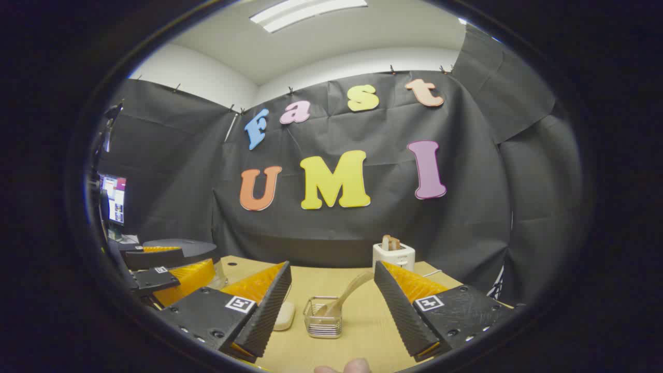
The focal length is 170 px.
- farthest of the wooden spoon located at (356,282) and the surface at (388,111): The surface at (388,111).
- the surface at (376,295) camera depth: 18.6 inches.
- distance between the wooden spoon located at (356,282) and the bench located at (331,282): 15.6 inches.
- the bench located at (331,282) depth value: 24.2 inches.
- range to the surface at (344,311): 15.2 inches.
